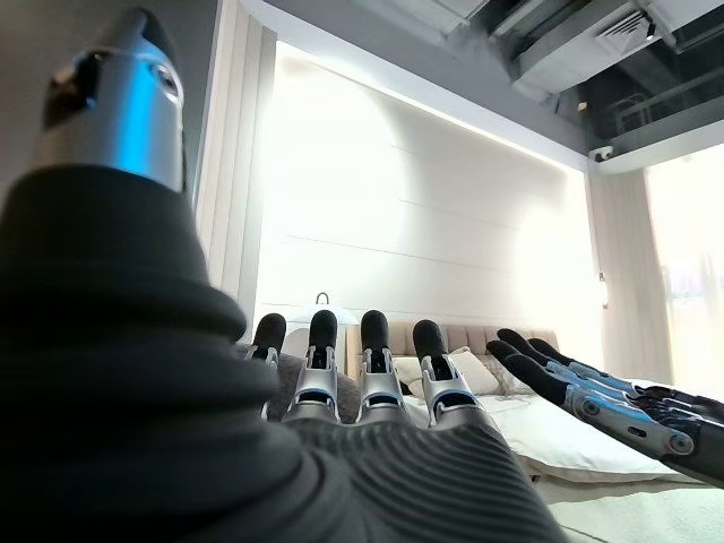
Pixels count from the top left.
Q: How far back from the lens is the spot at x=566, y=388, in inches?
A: Approximately 8.2in
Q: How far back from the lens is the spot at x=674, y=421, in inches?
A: Approximately 6.9in
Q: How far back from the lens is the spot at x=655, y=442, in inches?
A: Approximately 6.6in
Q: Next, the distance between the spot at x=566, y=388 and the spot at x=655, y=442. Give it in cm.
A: Approximately 4.5cm
